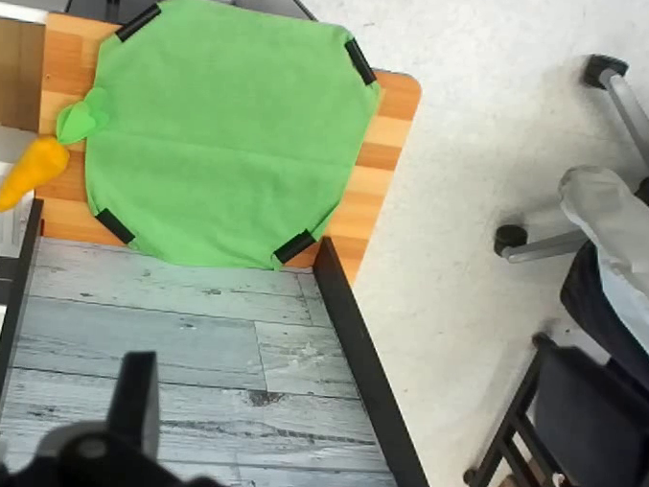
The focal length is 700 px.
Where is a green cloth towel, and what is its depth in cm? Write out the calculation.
Location: (221, 115)
Edge pixels: (69, 107), (354, 163)
Size in pixels = √((354 - 69)² + (163 - 107)²) = 290 px
Actual size ≈ 31.4 cm
Depth = focal length · actual size / size in pixels = 700 · 31.4 / 290 = 75.8 cm
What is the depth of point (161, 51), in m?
0.719
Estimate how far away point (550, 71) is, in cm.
131.2
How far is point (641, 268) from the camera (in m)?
0.922
